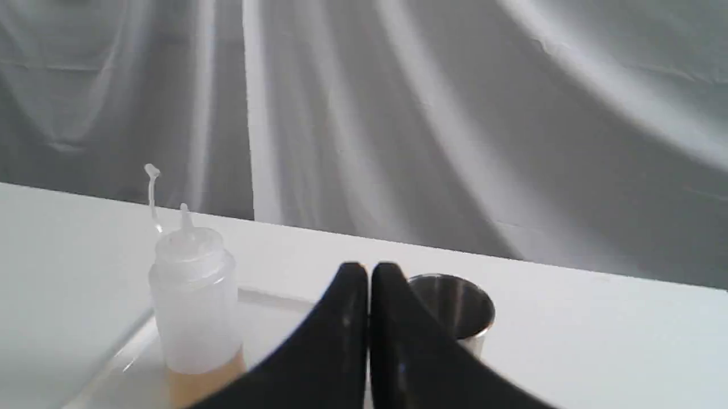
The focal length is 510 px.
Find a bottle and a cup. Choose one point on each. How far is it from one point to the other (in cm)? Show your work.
Bottle: at (193, 284), depth ≈ 42.0 cm
Cup: at (456, 301), depth ≈ 45.9 cm
Difference across the image ≈ 22.4 cm
Depth difference = 45.9 - 42.0 = 3.9 cm
Straight-line distance = √(difference across the image² + depth difference²) = √(22.4² + 3.9²) = 22.7 cm
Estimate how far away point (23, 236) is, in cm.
70.6
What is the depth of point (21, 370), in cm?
50.0
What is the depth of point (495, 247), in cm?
110.4
